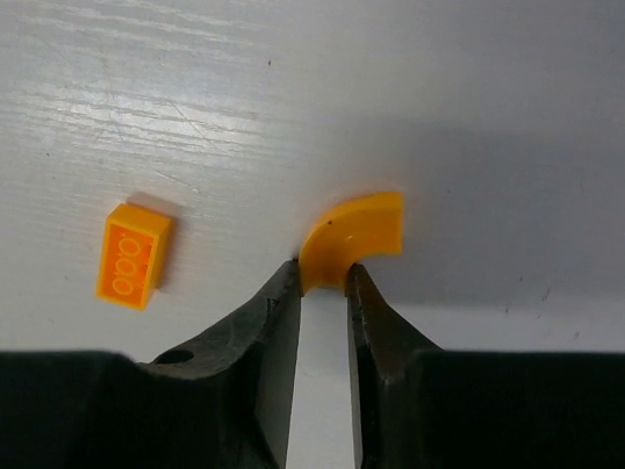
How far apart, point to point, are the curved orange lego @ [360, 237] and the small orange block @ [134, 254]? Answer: 2.7 in
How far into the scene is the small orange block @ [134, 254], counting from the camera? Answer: 5.5 in
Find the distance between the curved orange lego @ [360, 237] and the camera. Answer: 5.3 in
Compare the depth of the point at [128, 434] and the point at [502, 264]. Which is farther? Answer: the point at [502, 264]
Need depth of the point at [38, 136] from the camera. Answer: 5.2 in
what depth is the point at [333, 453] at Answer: 7.9 in
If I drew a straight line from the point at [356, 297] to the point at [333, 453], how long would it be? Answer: 4.7 in
